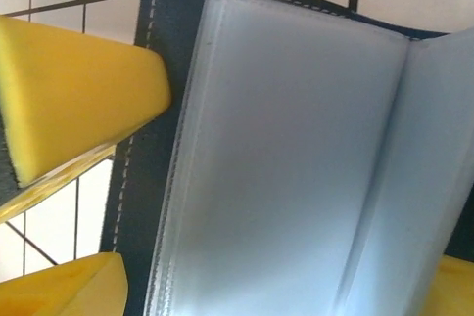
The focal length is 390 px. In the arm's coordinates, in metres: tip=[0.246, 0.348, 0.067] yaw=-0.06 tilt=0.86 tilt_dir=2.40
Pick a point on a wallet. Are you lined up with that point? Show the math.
Wallet: pixel (251, 167)
Going straight down, the gripper lands at: (364, 229)
Offset right in the picture ~ 0.004 m
Offset up in the picture ~ 0.025 m
Picture right, in the arm's axes = (cos(yaw), sin(yaw)) = (cos(-0.06), sin(-0.06)) = (0.998, -0.060)
Picture up, in the arm's axes = (-sin(yaw), cos(yaw)) = (0.060, 0.998)
Move = offset right * picture right + offset up * picture up = 0.004 * (0.998, -0.060) + 0.025 * (0.060, 0.998) = (0.005, 0.025) m
New position = tip + move = (0.246, 0.348) + (0.005, 0.025) = (0.251, 0.373) m
Length of the move = sqrt(0.005**2 + 0.025**2) = 0.025 m
Lined up (within 0.02 m)? 0.025 >= 0.02, so no
